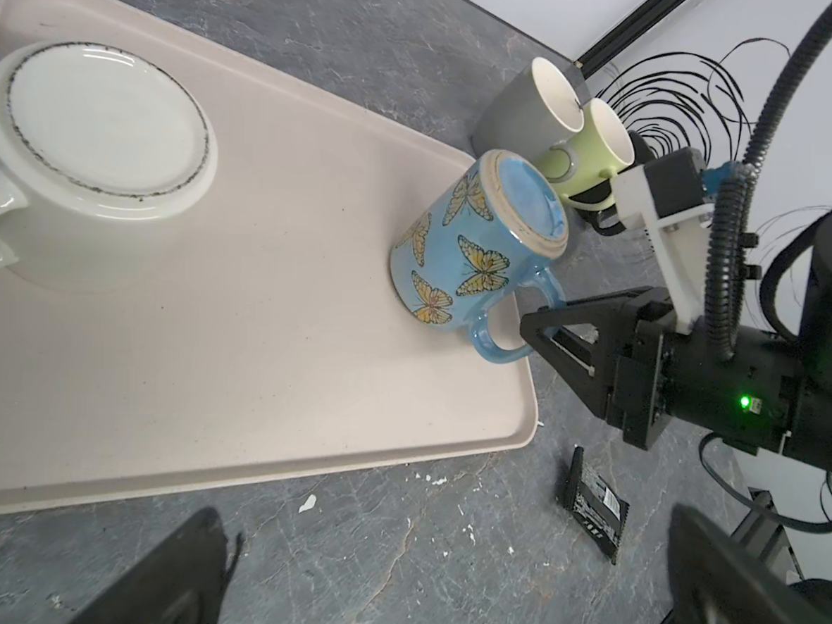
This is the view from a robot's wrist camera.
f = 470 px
1. Which sideways move, left or right, gets the gripper away from the beige tray at x=259, y=366?
a: right
b: left
a
2. Relative to the mug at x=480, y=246, is the gripper on the right or the left in this photo?
a: right
b: left
b
3. Quick check: if the gripper pushes 7.1 cm straight ahead, do the fingertips go beyond the beige tray at x=259, y=366?
a: Yes
b: No
b
4. In this photo, which way must the beige tray at x=259, y=366 travel vertically to reach the mug: up or down?
a: down
b: up
b
5. Would the fingertips move past the mug with the gripper advancing 50 cm?
a: Yes
b: No
a
